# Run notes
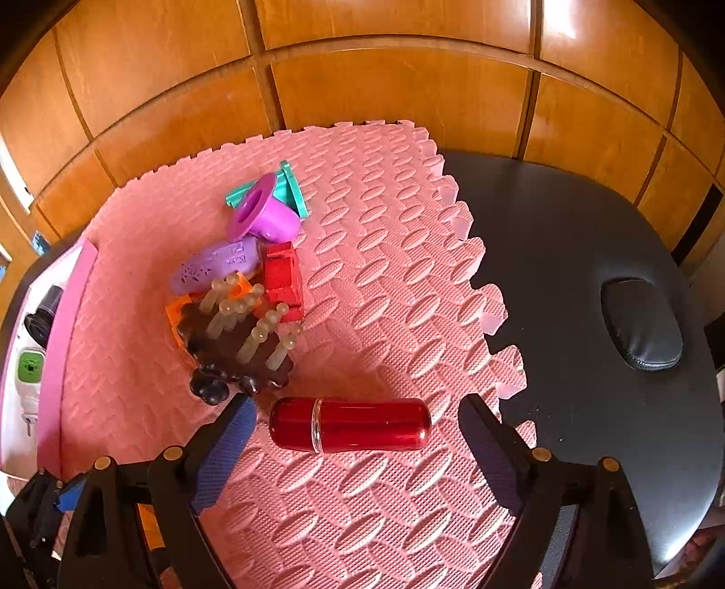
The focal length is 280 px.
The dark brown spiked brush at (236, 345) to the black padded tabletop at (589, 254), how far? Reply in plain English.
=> The distance separating the dark brown spiked brush at (236, 345) and the black padded tabletop at (589, 254) is roughly 0.328 m.
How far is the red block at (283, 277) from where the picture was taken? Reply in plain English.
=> Seen from the camera, the red block at (283, 277) lies at a depth of 0.147 m.
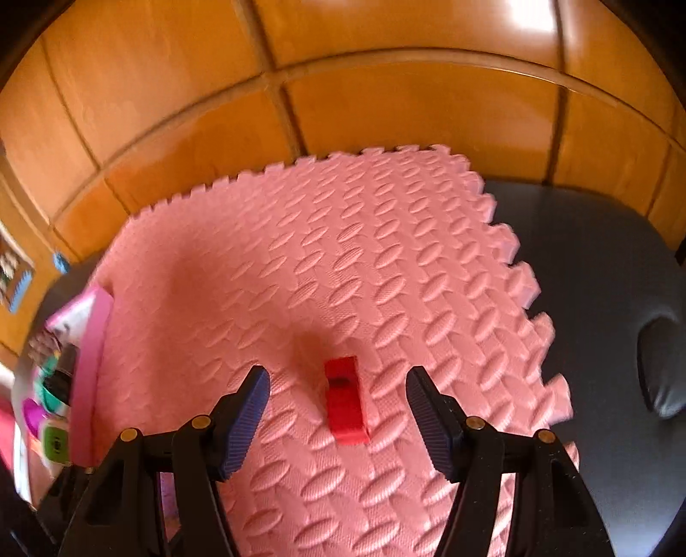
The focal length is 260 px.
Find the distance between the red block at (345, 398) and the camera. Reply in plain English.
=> The estimated depth of the red block at (345, 398) from the camera is 0.112 m.
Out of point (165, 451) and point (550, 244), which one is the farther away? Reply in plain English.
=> Between point (165, 451) and point (550, 244), the object deeper in the scene is point (550, 244).
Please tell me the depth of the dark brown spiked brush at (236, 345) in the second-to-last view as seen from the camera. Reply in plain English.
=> The camera's distance to the dark brown spiked brush at (236, 345) in the second-to-last view comes out to 0.111 m.
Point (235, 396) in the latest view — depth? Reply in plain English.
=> Along the camera's viewing axis, point (235, 396) in the latest view is 0.089 m out.
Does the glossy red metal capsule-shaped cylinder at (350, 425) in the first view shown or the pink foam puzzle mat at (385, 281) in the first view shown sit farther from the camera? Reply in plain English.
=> In terms of distance to the camera, between the glossy red metal capsule-shaped cylinder at (350, 425) in the first view shown and the pink foam puzzle mat at (385, 281) in the first view shown the larger belongs to the pink foam puzzle mat.
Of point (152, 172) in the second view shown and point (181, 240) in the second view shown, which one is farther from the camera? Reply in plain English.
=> Of point (181, 240) in the second view shown and point (152, 172) in the second view shown, the camera is farther from point (152, 172) in the second view shown.
